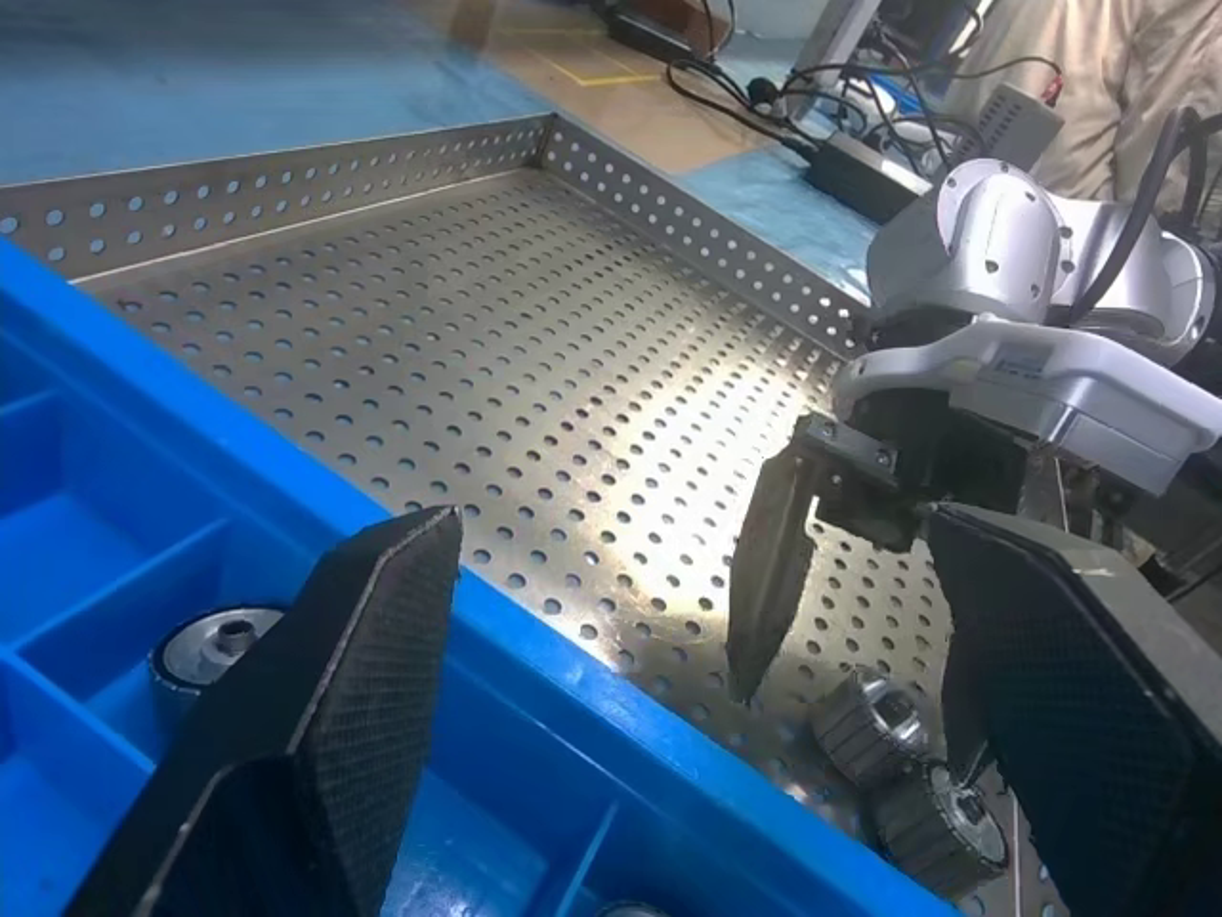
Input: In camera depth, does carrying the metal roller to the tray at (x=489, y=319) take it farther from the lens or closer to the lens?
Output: farther
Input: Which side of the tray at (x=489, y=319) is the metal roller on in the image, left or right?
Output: right
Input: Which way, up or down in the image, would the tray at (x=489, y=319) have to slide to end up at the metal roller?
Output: down
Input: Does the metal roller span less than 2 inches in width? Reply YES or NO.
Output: YES
